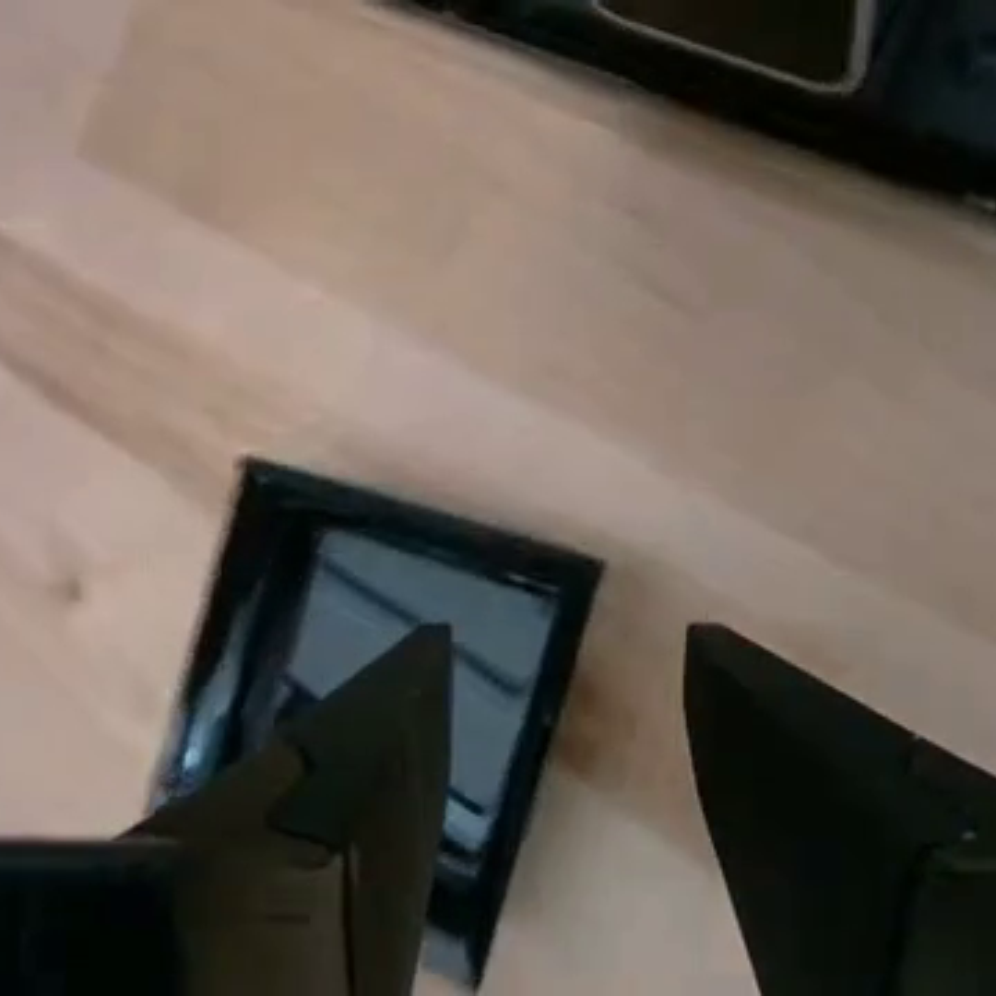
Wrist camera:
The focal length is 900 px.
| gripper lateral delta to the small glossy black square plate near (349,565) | 3.4 cm to the left. |
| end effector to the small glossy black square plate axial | 4.0 cm. |
